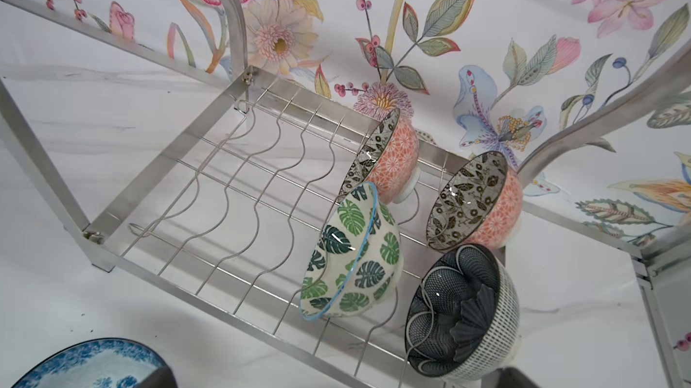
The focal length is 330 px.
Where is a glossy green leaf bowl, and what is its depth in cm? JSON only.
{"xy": [369, 252], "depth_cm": 23.6}
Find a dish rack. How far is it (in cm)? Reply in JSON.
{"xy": [214, 223], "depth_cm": 37.4}
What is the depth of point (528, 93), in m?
0.43
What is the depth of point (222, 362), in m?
0.30
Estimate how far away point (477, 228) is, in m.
0.30
